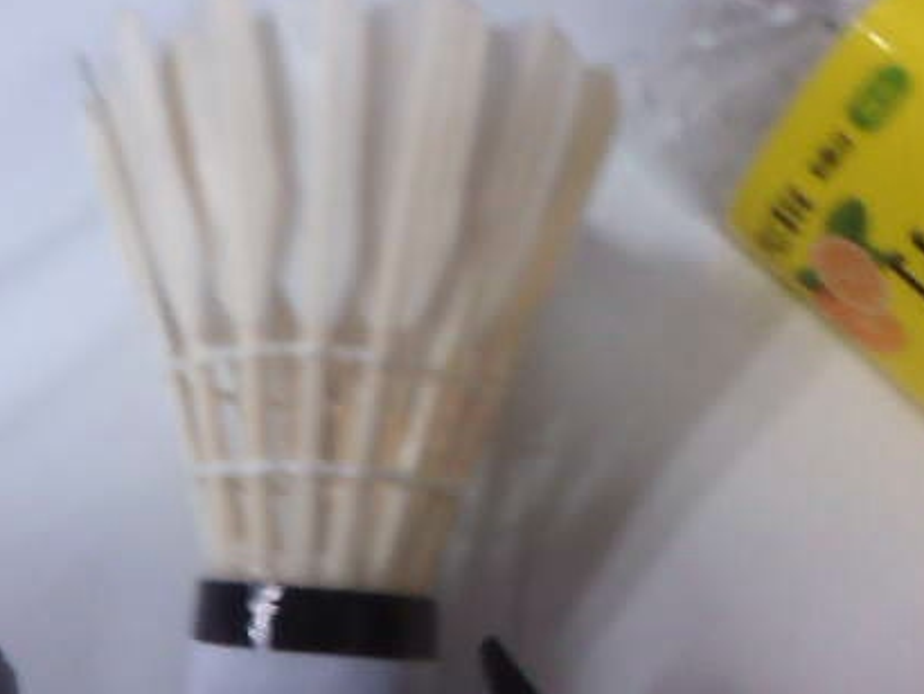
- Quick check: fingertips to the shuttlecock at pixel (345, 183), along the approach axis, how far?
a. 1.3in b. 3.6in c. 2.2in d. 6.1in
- a
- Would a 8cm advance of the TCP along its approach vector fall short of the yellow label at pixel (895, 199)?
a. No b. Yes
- a
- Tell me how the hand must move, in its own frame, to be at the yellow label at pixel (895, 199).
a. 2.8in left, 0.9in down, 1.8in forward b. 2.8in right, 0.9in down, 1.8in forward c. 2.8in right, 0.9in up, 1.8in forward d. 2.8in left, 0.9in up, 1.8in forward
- c
